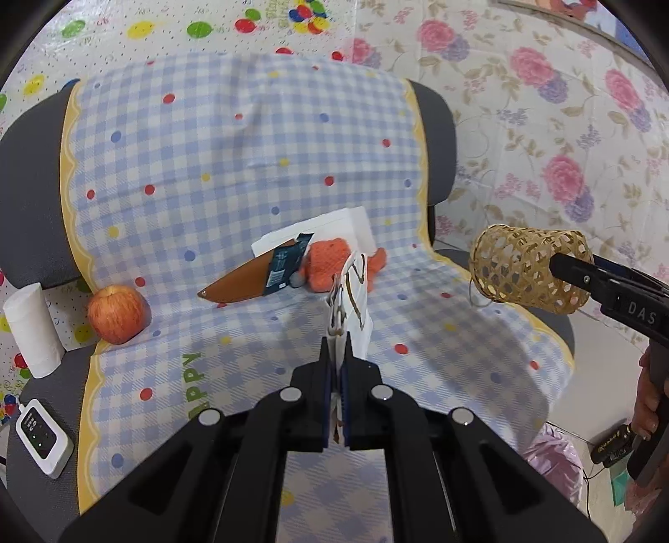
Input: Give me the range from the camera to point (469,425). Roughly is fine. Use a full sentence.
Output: The estimated depth of point (469,425) from the camera is 6cm.
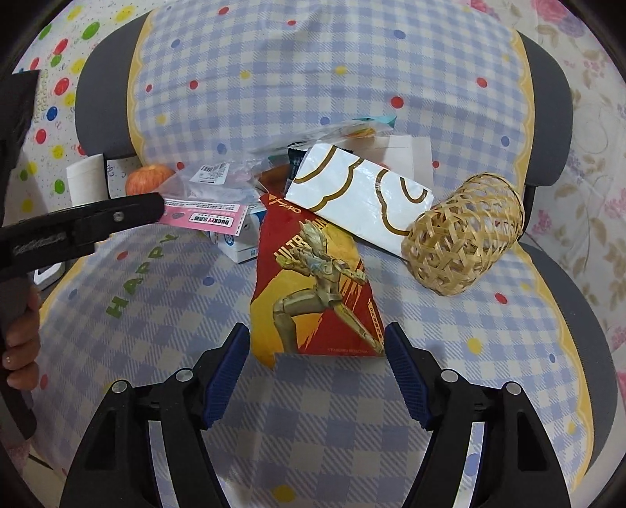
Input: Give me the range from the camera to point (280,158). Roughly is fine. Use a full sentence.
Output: The estimated depth of point (280,158) from the camera is 26cm.
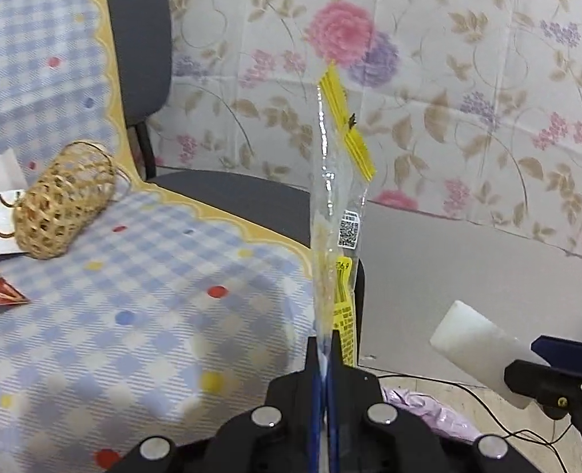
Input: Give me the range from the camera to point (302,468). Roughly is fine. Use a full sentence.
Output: The estimated depth of point (302,468) from the camera is 6cm.
